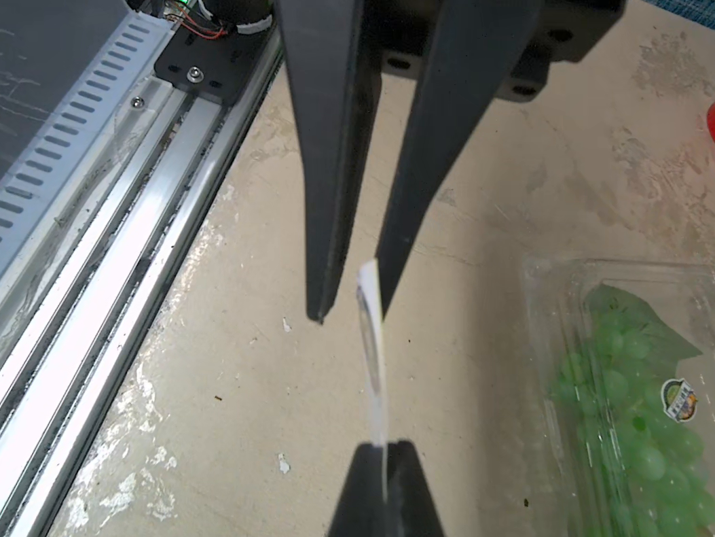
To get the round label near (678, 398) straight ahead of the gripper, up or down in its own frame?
down
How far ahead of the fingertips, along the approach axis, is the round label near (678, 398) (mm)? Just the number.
132
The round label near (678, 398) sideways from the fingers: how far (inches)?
6.6 to the right
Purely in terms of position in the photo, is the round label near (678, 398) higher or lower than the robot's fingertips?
higher
